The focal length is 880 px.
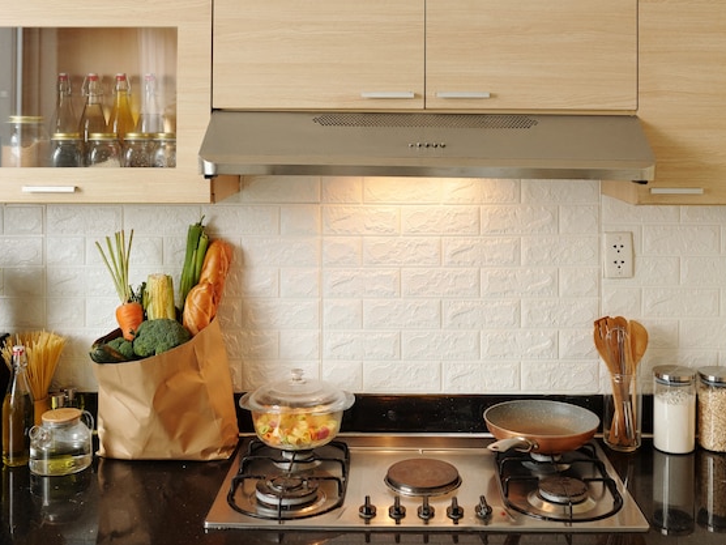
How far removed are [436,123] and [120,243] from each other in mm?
889

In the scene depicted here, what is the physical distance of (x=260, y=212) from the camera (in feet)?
7.49

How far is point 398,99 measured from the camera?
188cm

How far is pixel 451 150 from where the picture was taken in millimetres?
1796

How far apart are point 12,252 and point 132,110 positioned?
613 mm

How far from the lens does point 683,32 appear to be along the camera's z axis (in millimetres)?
1872

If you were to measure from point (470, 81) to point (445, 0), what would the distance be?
178mm

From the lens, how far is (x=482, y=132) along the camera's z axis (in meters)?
1.85

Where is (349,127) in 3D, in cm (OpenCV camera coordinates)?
(-3, -30, 186)

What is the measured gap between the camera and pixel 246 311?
230cm

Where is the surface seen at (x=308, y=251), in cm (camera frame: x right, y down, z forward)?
(-14, -5, 228)

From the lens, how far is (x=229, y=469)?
6.86 feet

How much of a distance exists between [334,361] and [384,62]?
81cm

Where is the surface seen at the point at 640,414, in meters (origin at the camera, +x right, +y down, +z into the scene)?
(0.70, 0.36, 2.21)

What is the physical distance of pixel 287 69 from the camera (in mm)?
1882

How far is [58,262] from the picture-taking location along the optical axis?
2307 mm

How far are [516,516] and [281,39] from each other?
3.65 ft

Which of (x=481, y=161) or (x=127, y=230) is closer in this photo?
(x=481, y=161)

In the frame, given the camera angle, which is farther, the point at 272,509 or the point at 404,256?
the point at 404,256

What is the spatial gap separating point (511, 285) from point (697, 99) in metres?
0.66
